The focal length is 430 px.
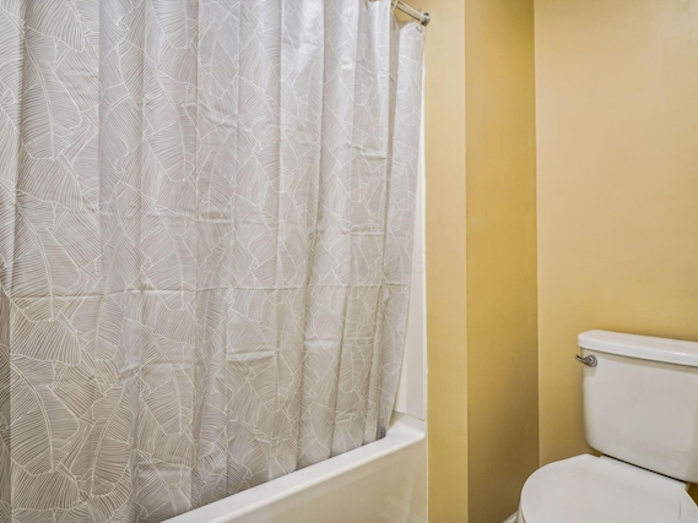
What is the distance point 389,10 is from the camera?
1382mm

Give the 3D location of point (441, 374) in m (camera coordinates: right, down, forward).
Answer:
(0.31, 0.38, 1.46)

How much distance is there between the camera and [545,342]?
1742 millimetres

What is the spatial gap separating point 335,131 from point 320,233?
0.31 metres

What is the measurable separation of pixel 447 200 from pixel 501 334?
0.53m

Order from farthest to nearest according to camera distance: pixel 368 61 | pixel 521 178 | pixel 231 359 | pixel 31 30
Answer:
pixel 521 178
pixel 368 61
pixel 231 359
pixel 31 30

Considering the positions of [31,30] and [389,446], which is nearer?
[31,30]

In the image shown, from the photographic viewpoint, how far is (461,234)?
1412mm

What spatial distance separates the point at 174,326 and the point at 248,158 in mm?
450

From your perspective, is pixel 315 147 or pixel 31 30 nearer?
pixel 31 30

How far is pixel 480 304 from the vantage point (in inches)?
57.1

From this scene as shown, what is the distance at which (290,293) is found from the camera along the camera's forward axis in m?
1.17

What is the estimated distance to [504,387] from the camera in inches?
61.5

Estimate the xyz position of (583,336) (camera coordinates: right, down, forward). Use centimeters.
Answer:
(80, 25, 146)

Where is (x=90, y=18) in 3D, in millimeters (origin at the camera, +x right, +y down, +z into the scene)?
(-488, -458, 810)

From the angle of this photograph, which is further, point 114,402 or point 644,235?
point 644,235

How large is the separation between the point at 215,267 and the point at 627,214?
1426mm

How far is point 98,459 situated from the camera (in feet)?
2.78

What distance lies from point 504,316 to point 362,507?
81 centimetres

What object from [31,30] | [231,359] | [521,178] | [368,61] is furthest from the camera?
[521,178]

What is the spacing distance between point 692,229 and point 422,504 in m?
1.29

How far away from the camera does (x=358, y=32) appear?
131 centimetres

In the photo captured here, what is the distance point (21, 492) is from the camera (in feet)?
2.47
